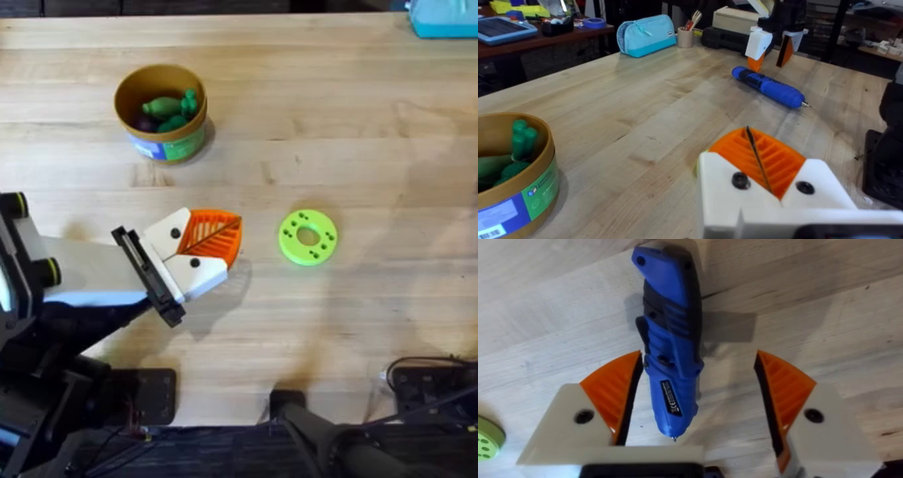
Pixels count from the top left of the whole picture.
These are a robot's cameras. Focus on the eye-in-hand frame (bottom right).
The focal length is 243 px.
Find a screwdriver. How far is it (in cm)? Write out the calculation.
Position in the image: (669, 339)
Endpoints: (644, 343), (700, 339)
Size in the image = √((700 - 644)² + (343 - 339)²) = 56 px
Real size ≈ 5.1 cm
Depth = focal length × real size / size in the image = 243 × 5.1 / 56 = 22.1 cm
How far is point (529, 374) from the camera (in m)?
0.277
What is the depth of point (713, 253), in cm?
20.2
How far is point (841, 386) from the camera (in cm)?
29.2
